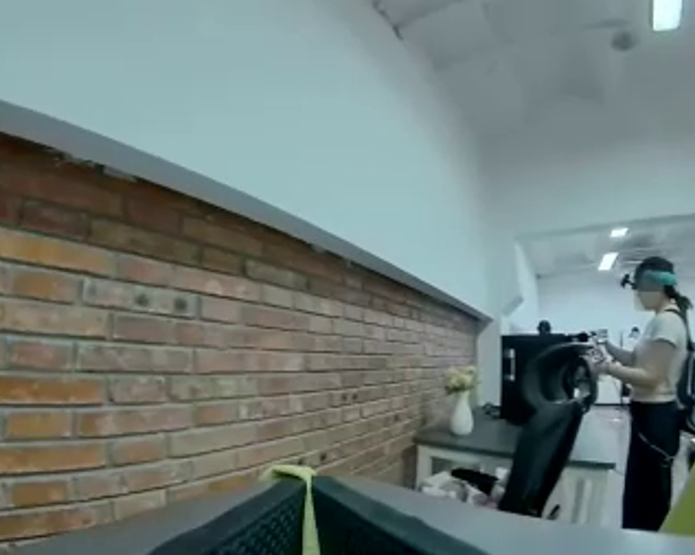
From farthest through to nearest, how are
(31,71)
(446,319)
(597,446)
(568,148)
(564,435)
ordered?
1. (568,148)
2. (446,319)
3. (597,446)
4. (564,435)
5. (31,71)

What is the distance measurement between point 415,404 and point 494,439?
1.292 ft

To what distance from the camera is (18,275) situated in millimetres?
377

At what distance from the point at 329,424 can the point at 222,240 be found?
0.643 meters

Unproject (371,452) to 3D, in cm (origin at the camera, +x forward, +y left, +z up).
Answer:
(114.8, -10.5, -65.8)

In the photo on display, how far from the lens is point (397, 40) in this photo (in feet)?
5.297

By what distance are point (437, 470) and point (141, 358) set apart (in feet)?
4.291

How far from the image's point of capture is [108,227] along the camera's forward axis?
1.700ft

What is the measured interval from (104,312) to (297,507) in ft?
1.902

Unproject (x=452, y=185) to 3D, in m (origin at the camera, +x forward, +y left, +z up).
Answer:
(1.933, -0.623, 0.546)

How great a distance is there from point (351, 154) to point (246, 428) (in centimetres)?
84.1

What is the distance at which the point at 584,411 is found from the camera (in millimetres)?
713

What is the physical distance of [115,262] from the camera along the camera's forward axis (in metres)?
0.522

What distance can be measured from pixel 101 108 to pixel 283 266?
1.905 ft

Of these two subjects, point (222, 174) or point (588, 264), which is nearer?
point (222, 174)

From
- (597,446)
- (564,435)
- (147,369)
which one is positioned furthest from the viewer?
(597,446)

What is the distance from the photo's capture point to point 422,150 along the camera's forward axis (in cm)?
157.6

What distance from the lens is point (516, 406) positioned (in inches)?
64.21

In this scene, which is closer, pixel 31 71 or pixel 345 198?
pixel 31 71

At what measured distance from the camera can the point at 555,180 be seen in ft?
8.447

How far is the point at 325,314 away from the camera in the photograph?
3.358ft

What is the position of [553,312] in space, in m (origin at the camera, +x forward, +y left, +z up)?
(4.496, -3.000, -0.450)

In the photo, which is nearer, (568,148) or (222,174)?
(222,174)
